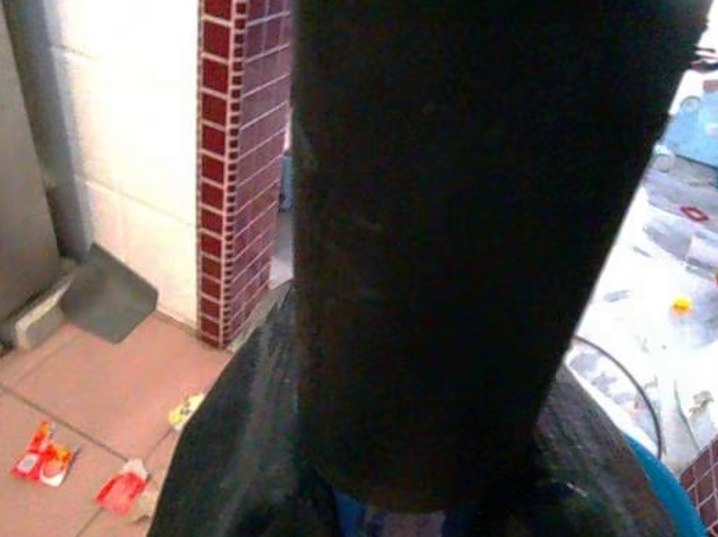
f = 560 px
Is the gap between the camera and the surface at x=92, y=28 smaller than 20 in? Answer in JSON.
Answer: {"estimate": false}
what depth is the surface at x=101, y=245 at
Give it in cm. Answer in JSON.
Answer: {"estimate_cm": 104.3}
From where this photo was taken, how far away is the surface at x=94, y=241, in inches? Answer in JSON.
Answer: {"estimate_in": 41.3}
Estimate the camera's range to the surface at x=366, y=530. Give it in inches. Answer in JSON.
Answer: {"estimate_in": 2.6}
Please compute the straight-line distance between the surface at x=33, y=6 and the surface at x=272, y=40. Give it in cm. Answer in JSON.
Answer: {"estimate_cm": 36.0}
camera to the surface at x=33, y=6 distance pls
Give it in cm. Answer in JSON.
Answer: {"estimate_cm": 79.7}
